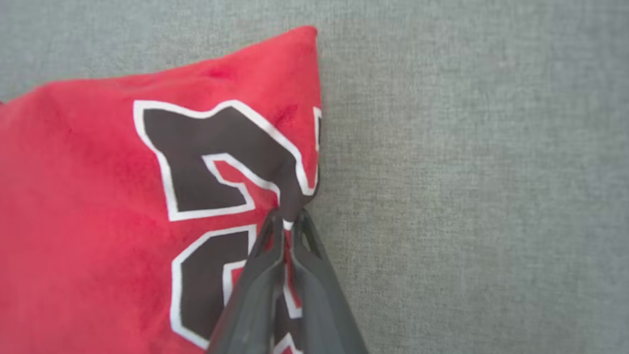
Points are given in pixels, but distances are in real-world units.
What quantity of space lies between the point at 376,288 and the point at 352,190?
0.037 m

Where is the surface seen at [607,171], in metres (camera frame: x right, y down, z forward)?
(0.098, -0.002, 0.095)

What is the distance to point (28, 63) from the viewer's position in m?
0.143

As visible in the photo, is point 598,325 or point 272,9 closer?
point 598,325

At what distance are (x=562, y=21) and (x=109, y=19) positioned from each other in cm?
20.1

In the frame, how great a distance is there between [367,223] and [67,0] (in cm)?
20.2

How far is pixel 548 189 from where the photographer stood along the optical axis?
0.098 m

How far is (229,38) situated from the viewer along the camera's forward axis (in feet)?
0.403

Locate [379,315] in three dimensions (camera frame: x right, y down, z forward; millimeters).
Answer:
(24, 51, 103)

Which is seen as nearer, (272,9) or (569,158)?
(569,158)

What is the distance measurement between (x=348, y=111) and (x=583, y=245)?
9.3cm

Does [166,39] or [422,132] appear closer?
[422,132]

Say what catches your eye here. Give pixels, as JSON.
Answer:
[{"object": "red garment", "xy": [59, 221]}]

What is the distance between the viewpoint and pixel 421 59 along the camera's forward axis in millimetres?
108

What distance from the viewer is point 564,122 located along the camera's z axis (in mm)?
99

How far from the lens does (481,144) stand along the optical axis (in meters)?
0.102

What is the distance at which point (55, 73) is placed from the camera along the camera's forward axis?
13.8cm

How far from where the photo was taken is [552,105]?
100 millimetres
